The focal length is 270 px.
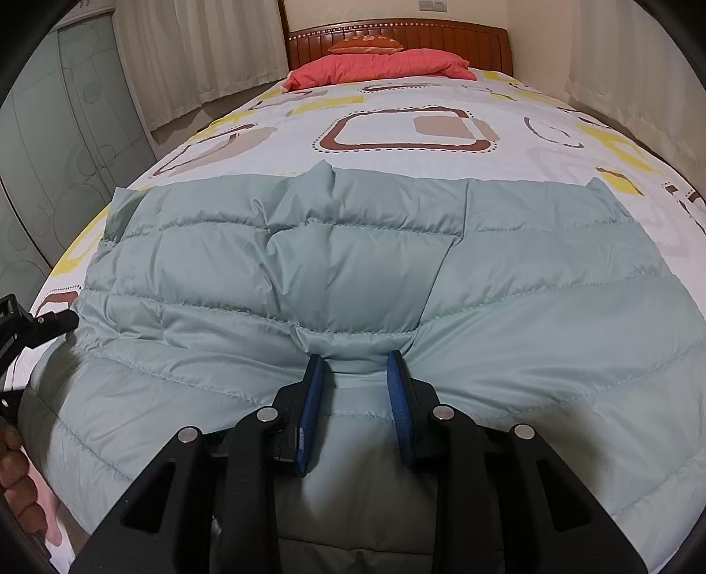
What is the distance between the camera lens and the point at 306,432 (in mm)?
71

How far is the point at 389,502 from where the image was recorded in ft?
0.25

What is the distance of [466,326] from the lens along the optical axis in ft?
0.34

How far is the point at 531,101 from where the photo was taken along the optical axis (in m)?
0.58

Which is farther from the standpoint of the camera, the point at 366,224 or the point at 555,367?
the point at 366,224

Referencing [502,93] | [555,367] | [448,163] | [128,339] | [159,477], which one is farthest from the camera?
[502,93]

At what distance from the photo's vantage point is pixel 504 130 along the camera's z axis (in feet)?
1.11

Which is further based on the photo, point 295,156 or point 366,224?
point 295,156

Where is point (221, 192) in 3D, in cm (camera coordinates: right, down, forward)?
(-8.6, -6.6, 14.8)

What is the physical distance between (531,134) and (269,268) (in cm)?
47.6

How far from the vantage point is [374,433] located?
0.316 feet

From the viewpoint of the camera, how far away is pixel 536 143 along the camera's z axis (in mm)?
303

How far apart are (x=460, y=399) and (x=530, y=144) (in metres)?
0.41

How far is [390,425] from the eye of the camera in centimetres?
9.8

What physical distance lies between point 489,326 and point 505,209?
0.08 metres

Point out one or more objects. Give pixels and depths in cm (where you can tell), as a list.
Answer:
- wooden headboard [397, 35]
- white cover [406, 102]: 47.7 cm
- red pillow [379, 66]: 88.4 cm
- glass wardrobe [53, 132]

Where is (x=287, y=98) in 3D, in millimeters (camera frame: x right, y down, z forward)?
(-263, -749, 801)

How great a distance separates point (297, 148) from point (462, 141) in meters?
0.23
